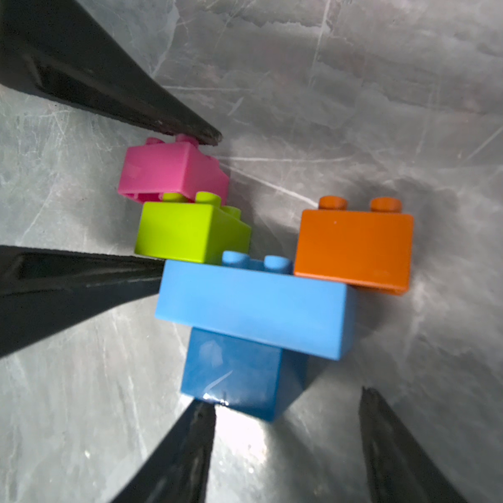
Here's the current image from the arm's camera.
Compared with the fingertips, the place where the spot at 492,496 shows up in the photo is lower.
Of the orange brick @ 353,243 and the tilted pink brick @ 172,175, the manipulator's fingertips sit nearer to the orange brick.
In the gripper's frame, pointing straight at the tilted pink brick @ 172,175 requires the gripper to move up.
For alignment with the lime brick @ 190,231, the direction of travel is left.
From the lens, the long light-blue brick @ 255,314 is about 8.0 centimeters away.
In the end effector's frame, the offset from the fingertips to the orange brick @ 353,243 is 2.0 centimeters right, 5.3 centimeters up and 0.8 centimeters forward.
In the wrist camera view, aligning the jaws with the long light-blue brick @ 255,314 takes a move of 0.7 centimeters left and 3.6 centimeters up.
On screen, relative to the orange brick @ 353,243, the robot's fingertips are lower.
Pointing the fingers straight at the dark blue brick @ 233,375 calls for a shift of 1.4 centimeters left and 2.1 centimeters up.
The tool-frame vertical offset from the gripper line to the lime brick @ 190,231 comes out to 4.9 centimeters up.
